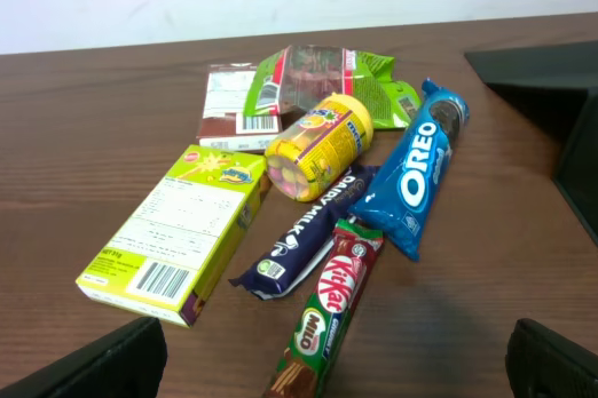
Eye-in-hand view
Query: Relative to where the hand is now, is the green packet located at (308, 72) left or right?
Result: left
Query: whats the distance gripper tips -> the yellow-green snack box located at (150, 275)
(in centimetres)
Result: 18.5
Query: wrist cam: the green packet located at (308, 72) above or below the jaws' center line, how far
(in centimetres) Positive means down.
Result: -2.6
